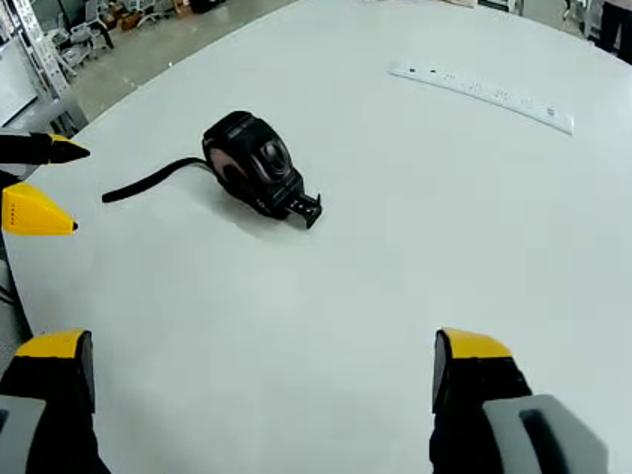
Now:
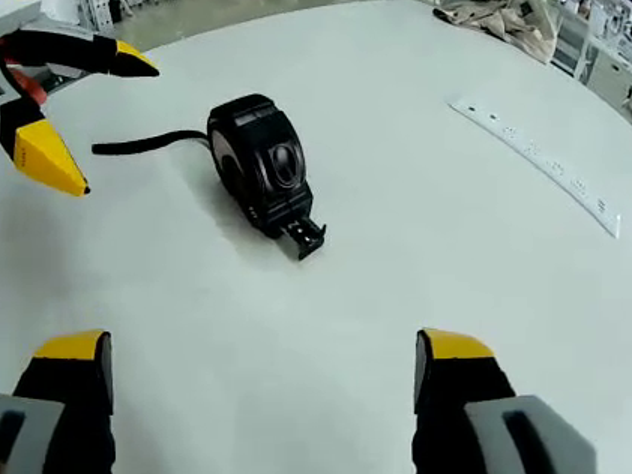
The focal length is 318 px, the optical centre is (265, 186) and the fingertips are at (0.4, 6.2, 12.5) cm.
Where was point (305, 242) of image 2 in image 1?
[308, 213]
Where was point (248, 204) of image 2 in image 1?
[255, 198]
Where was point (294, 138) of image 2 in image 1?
[276, 135]
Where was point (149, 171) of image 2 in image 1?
[161, 201]
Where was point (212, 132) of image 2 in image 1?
[210, 151]
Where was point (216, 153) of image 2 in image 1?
[217, 167]
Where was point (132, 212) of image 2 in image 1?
[160, 236]
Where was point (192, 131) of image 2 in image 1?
[186, 158]
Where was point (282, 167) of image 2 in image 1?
[274, 159]
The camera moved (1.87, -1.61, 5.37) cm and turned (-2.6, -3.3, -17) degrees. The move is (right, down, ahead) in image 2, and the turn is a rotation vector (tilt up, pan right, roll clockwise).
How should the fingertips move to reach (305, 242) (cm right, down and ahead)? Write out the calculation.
Match in image 1: (308, 213)
Lens distortion: small
Corrected for the turn = (308, 213) rotated by (2.6, 3.3, 17) degrees = (319, 213)
Shift in y = 213 - 242 = -29 px
Pixels from centre = 213 - 186 = 27 px
Depth = (focal length * move down - pixels from centre * move ahead) / shift = (318 * (-1.61) - 27 * 5.37) / (-29) = (-511.98 - 144.99) / (-29) = -656.97 / (-29) = 22.7 cm
Right of the camera = (x - centre x) * depth / focal length = (305 - 265) * 22.7 / 318 = 2.9 cm
Down from the camera = (y - centre y) * depth / focal length = (242 - 186) * 22.7 / 318 = 4.0 cm
Offset = (right, down, depth) - fingertips = (2.9, 4.0, 22.7) - (0.4, 6.2, 12.5) = (2.5, -2.2, 10.2) cm
If I closed now, would that point be between the fingertips? no
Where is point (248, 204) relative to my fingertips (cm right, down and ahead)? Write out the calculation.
Match in image 1: (255, 198)
Lens distortion: small
Corrected for the turn = (255, 198) rotated by (2.6, 3.3, 17) degrees = (272, 183)
Shift in x = 272 - 248 = 24 px
Pixels from centre = 272 - 265 = 7 px
Depth = (focal length * move right - pixels from centre * move ahead) / shift = (318 * 1.87 - 7 * 5.37) / 24 = (594.66 - 37.59) / 24 = 557.07 / 24 = 23.2 cm
Right of the camera = (x - centre x) * depth / focal length = (248 - 265) * 23.2 / 318 = -1.2 cm
Down from the camera = (y - centre y) * depth / focal length = (204 - 186) * 23.2 / 318 = 1.3 cm
Offset = (right, down, depth) - fingertips = (-1.2, 1.3, 23.2) - (0.4, 6.2, 12.5) = (-1.6, -4.9, 10.7) cm
If I closed now, would that point be between the fingertips? no
